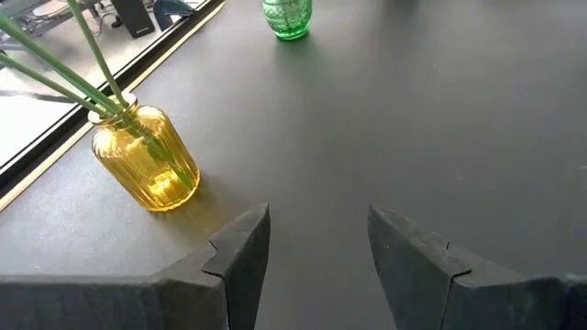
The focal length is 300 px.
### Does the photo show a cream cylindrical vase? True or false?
false

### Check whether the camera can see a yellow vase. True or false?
true

